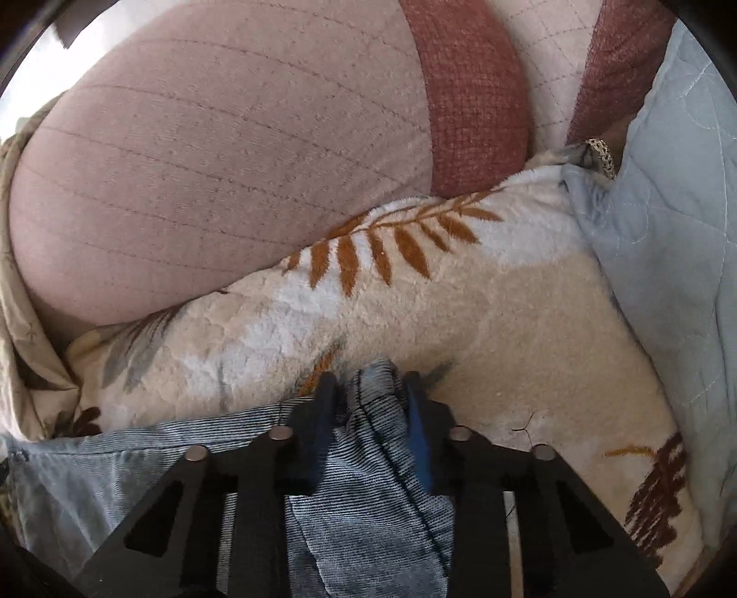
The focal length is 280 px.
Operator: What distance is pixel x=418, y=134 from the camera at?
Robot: Measured from the camera, pixel x=418, y=134 is 5.1 inches away.
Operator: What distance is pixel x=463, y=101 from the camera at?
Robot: Measured from the camera, pixel x=463, y=101 is 4.7 inches away.
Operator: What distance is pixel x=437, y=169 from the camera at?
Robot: Measured from the camera, pixel x=437, y=169 is 5.7 inches away.
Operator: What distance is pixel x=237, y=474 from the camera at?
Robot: Measured from the camera, pixel x=237, y=474 is 2.5 inches away.
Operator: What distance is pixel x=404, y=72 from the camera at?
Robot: Measured from the camera, pixel x=404, y=72 is 4.1 inches away.
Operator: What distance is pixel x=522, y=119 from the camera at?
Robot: Measured from the camera, pixel x=522, y=119 is 5.4 inches away.
